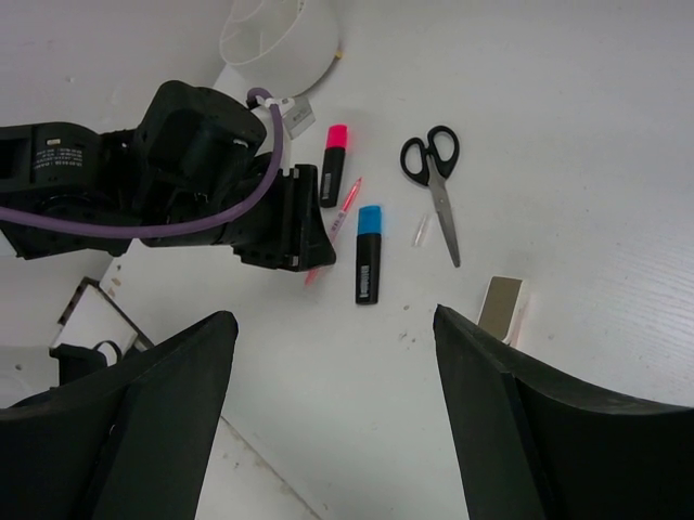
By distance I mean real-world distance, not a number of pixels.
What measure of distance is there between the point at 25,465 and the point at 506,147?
427 millimetres

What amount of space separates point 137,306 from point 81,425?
0.639 metres

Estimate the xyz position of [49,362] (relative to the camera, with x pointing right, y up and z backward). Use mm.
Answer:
(-299, -99, -422)

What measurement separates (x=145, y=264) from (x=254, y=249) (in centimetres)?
34.9

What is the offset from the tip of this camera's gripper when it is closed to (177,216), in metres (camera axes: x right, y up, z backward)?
(-0.116, 0.052, -0.151)

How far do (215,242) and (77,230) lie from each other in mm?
111

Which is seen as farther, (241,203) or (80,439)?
(241,203)

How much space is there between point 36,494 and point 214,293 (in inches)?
20.39

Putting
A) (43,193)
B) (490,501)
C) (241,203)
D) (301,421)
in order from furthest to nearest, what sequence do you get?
(301,421) > (241,203) > (43,193) > (490,501)

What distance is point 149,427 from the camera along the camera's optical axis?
0.085m

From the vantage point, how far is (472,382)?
4.06 inches

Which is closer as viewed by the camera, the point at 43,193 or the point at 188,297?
the point at 43,193

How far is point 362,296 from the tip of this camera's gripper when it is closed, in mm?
277

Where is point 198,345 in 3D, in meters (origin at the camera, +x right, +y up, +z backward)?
(-0.040, -0.022, -0.114)

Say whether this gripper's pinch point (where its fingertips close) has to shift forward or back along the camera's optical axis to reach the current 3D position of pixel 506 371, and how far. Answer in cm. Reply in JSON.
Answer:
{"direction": "back", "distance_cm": 6.2}

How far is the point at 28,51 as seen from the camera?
0.576 m

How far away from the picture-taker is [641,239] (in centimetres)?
32.6

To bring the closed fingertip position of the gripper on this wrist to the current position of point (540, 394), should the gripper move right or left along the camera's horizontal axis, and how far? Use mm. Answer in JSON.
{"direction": "right", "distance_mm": 38}

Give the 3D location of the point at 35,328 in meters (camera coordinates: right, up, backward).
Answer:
(-0.548, -0.115, -0.740)

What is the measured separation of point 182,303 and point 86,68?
15.04 inches

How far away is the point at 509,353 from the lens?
99mm

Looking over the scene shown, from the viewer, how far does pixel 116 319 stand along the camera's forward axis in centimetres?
65.1

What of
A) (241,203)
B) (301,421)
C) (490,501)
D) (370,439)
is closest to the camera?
(490,501)

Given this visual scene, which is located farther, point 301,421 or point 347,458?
point 301,421

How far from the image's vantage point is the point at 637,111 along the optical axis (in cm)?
35.9

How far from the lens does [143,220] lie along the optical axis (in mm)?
290

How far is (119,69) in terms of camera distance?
657 millimetres
